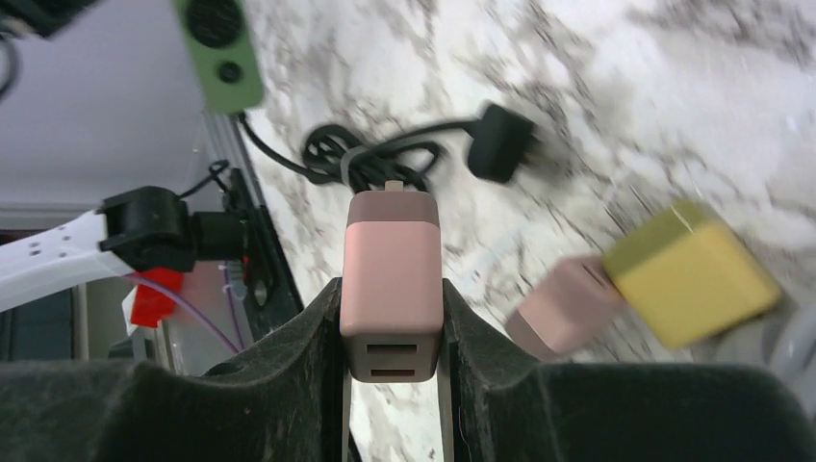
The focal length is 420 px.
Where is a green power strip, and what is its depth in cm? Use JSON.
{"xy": [211, 18], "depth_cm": 27.8}
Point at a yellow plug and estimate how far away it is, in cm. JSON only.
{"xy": [689, 278], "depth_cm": 14.6}
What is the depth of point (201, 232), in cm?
48.4
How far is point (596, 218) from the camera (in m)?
0.200
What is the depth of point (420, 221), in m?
0.126
